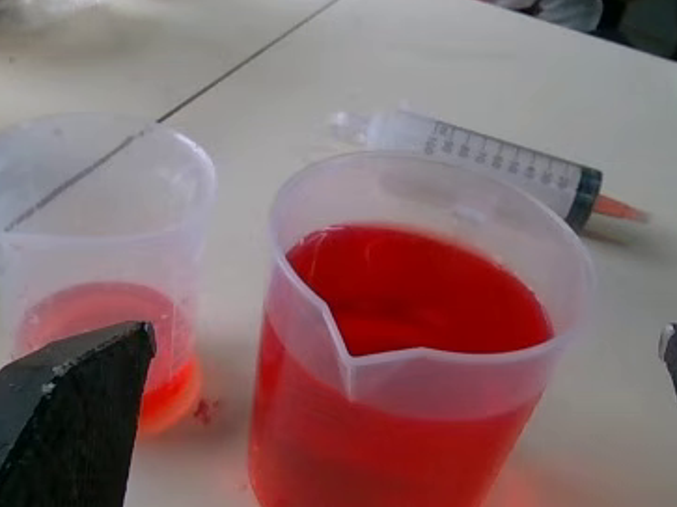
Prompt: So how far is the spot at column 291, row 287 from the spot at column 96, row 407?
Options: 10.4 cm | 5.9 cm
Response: 10.4 cm

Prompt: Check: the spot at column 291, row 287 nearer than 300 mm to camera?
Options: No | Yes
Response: Yes

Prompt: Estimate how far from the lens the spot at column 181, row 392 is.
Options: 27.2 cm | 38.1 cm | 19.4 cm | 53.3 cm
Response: 27.2 cm

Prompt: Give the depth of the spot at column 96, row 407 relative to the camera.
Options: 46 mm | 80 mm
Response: 80 mm

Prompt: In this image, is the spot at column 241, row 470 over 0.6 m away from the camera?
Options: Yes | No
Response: No

